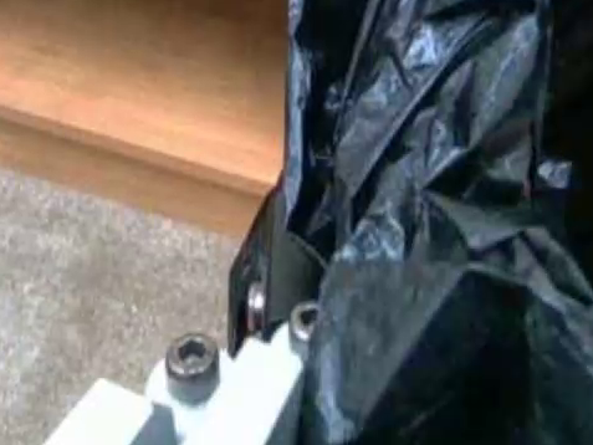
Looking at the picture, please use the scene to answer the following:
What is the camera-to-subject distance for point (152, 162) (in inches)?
20.91

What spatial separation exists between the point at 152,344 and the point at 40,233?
0.139 m

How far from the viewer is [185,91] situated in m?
0.575

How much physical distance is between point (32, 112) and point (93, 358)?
178 millimetres

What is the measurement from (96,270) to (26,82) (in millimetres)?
150

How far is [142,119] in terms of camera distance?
0.544m

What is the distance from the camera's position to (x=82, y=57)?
58.5cm

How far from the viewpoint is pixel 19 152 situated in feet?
1.860

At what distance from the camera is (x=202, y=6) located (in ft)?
2.175

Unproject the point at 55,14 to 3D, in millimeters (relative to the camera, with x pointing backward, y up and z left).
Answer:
(-620, 162, 250)

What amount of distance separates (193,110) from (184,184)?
5.4 centimetres

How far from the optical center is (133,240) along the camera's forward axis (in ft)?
1.811

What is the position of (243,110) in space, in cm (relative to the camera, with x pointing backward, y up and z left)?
(-57.0, 8.0, 5.1)

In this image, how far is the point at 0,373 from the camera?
462 millimetres

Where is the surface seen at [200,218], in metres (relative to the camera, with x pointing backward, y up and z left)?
(-0.563, 0.004, 0.089)

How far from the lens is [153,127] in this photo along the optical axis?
1.769 ft

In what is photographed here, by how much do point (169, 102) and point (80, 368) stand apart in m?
0.197
